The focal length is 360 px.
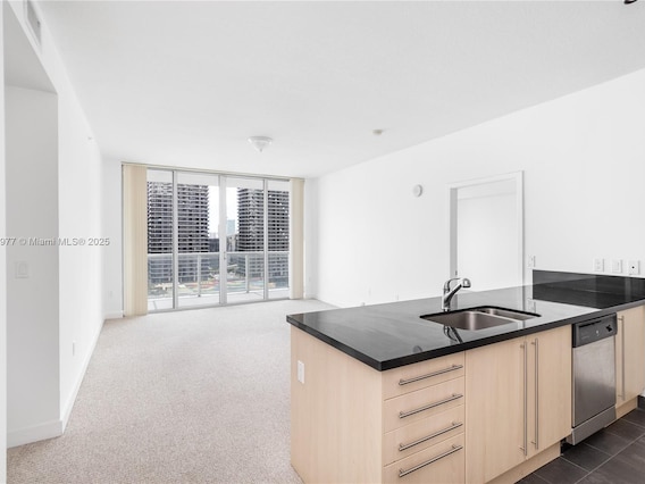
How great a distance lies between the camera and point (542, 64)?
8.61ft

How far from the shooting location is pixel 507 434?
1.78 m

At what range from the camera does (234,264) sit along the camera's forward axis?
23.7 feet

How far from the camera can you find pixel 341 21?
2.13m

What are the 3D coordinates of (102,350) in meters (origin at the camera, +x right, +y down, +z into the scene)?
(-2.63, 1.30, 4.35)

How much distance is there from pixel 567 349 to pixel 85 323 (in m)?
4.30

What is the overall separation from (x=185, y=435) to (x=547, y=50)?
362cm

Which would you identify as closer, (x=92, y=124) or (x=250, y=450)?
(x=250, y=450)

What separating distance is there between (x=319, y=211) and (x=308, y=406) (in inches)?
233

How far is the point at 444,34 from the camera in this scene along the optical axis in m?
2.27

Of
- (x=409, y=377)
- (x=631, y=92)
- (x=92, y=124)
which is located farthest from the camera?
(x=92, y=124)

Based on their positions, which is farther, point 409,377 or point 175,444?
point 175,444

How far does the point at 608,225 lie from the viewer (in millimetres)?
2886

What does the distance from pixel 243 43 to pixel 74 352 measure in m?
2.86

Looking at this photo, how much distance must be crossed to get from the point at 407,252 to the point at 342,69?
2954 mm

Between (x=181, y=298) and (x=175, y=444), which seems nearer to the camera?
(x=175, y=444)

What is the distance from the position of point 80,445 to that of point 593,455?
10.6 feet

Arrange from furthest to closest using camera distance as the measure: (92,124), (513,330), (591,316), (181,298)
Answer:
(181,298)
(92,124)
(591,316)
(513,330)

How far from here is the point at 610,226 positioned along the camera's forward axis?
2872mm

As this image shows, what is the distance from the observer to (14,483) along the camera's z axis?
2009mm

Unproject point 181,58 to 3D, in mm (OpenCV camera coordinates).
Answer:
(-1001, -1300, 2564)

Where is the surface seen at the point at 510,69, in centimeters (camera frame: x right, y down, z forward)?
(143, -131, 272)

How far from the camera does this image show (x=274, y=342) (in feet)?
15.1
